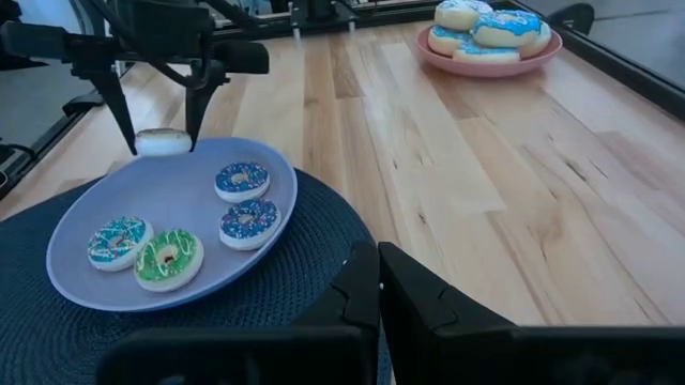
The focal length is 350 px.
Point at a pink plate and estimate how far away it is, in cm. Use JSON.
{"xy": [498, 70], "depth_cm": 44.2}
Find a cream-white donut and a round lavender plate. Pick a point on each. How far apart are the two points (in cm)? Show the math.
Cream-white donut: at (536, 46), depth ≈ 44.9 cm
Round lavender plate: at (161, 190), depth ≈ 33.1 cm
Offset in the image plane ≈ 46.8 cm
Depth offset = 44.9 - 33.1 = 11.8 cm
Total distance = √(offset in the image plane² + depth offset²) = √(46.8² + 11.8²) = 48.3 cm
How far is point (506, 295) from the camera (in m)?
0.232
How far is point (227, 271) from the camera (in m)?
0.253
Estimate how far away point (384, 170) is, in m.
0.343
